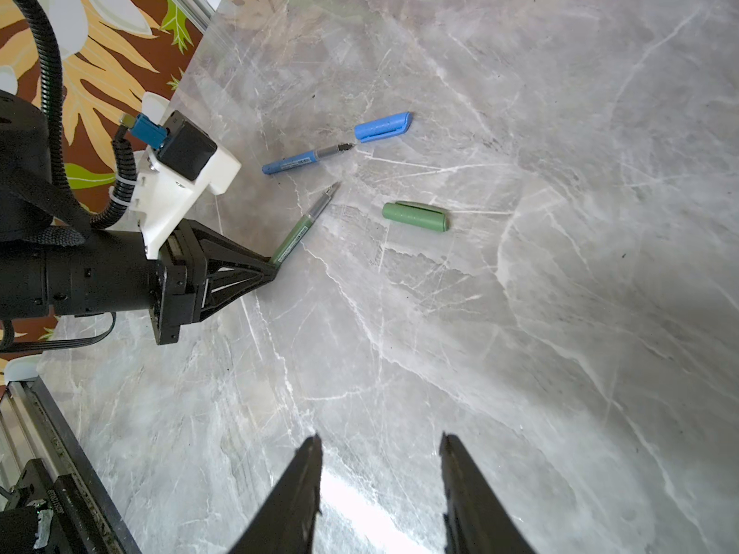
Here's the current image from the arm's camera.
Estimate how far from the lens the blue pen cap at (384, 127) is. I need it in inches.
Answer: 11.7 in
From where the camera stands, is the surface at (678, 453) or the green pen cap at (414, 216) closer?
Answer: The surface at (678, 453)
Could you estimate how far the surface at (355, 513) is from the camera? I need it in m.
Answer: 0.217 m
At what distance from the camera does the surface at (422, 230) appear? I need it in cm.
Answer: 25.6 cm
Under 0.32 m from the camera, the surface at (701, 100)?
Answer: Yep
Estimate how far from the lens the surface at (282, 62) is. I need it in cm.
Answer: 43.6 cm
